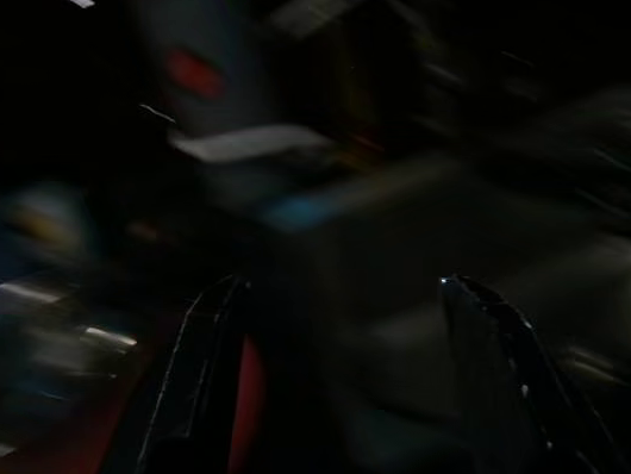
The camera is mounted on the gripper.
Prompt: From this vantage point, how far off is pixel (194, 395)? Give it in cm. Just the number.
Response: 6.9

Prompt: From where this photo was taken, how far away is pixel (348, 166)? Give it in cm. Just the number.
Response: 61.1

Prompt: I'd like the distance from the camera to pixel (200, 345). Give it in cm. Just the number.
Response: 7.7

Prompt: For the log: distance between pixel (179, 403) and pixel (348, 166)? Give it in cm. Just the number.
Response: 55.8

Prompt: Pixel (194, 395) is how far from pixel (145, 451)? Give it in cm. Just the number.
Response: 1.0

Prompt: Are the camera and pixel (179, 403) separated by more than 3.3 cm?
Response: yes

